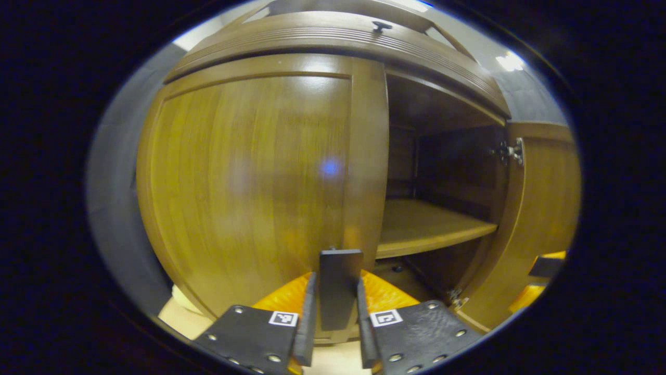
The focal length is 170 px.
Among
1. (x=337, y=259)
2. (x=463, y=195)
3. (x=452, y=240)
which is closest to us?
(x=337, y=259)

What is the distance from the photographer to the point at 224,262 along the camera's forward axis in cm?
11.7

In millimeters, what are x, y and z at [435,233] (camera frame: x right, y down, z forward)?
(136, 67, 183)

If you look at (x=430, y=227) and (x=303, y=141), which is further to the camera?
(x=430, y=227)

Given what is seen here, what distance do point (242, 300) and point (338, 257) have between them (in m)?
0.144

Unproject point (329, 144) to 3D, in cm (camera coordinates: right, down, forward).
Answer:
(-0.3, -3.6, 11.6)

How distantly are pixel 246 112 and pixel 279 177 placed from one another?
0.070m

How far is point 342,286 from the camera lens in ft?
0.356

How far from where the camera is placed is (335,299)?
0.110 metres

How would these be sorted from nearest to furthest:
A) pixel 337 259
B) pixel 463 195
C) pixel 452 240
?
pixel 337 259 → pixel 452 240 → pixel 463 195

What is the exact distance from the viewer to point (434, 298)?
0.292 metres

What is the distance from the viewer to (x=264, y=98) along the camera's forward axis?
4.32 inches

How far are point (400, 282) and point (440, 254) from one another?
15.8cm

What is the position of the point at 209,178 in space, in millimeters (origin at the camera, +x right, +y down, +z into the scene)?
(-105, -10, 113)

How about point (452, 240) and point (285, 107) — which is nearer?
point (285, 107)

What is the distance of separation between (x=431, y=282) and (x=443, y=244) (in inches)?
13.15

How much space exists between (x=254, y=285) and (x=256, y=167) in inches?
5.03

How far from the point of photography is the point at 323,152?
0.117 meters

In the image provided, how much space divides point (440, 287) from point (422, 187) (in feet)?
1.160

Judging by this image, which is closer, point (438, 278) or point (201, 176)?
point (201, 176)

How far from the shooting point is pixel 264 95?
0.109m

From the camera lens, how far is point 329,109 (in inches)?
4.53

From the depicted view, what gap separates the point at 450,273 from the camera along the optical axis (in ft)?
0.951
